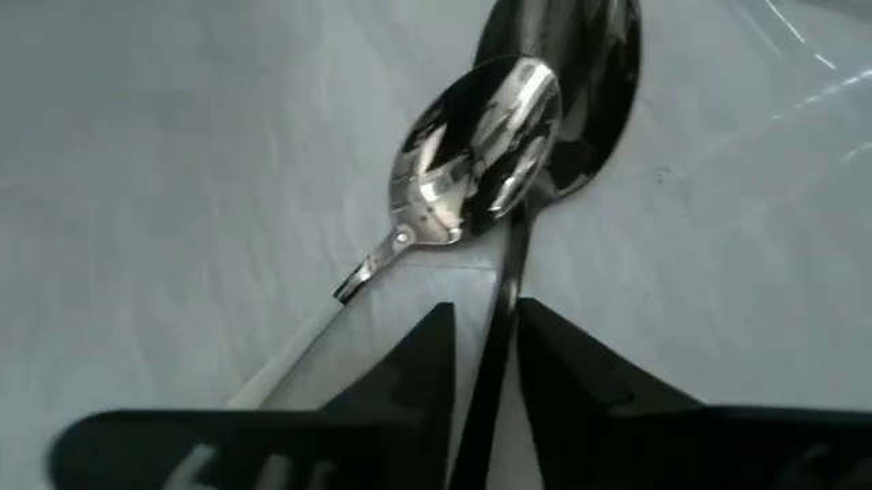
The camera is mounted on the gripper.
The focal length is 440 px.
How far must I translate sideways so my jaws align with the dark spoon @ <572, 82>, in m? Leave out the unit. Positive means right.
0.020
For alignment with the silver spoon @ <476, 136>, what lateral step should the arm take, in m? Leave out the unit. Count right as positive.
-0.003
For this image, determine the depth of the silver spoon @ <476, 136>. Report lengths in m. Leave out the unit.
0.099
